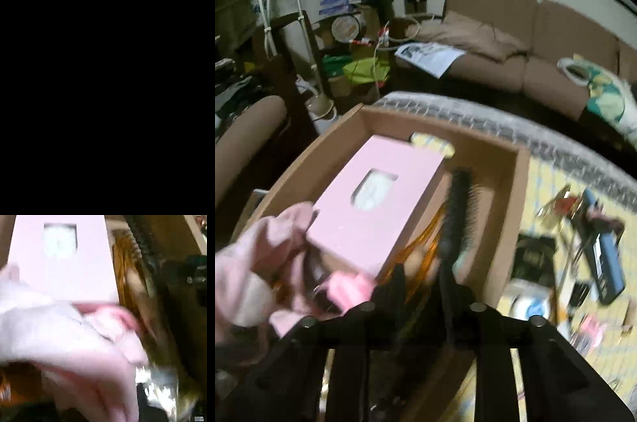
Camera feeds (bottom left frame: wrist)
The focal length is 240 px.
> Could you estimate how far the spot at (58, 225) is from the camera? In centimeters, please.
26.8 cm or so.
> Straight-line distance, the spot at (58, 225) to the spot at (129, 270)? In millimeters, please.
Roughly 105 mm in a straight line.
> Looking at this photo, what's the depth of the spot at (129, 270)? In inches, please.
That's 10.1 in.
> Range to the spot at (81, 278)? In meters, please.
Roughly 0.234 m.
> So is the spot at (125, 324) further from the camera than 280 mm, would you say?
no
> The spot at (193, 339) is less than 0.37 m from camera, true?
yes
